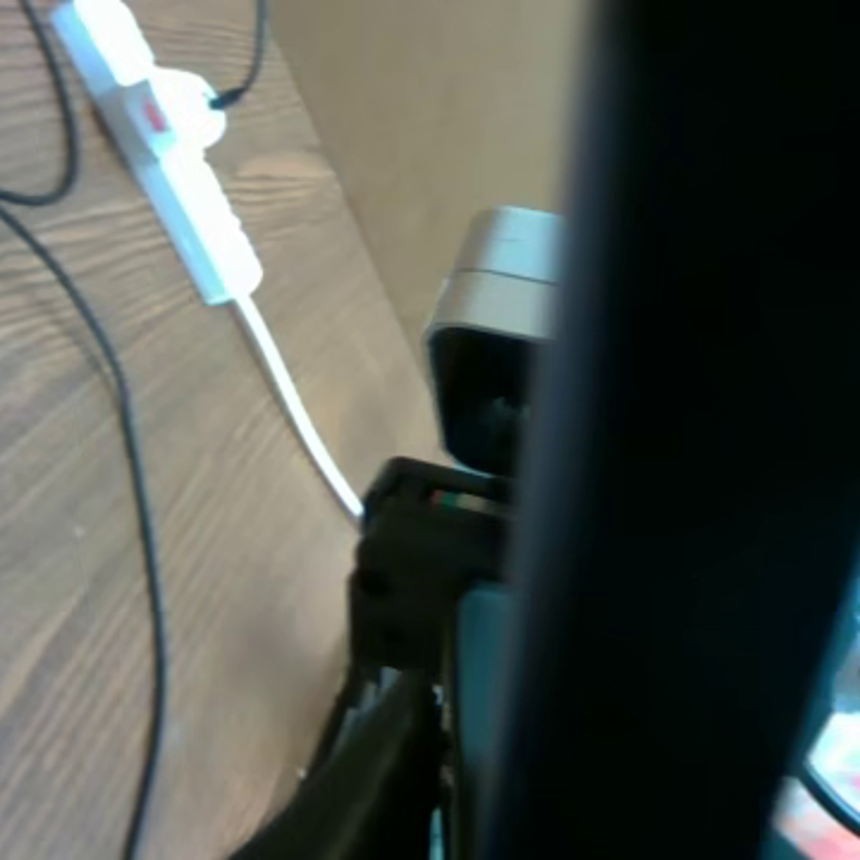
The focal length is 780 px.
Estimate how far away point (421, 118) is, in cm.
87.6
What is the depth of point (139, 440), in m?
0.448
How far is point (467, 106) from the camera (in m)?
0.869
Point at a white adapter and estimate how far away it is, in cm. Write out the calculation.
Position in the image: (166, 123)
Endpoints: (129, 163), (224, 113)
Span in pixels = √((224 - 129)² + (163 - 113)²) = 107 px
Real span ≈ 7.1 cm
Depth = focal length · real span / span in pixels = 780 · 7.1 / 107 = 51.8 cm
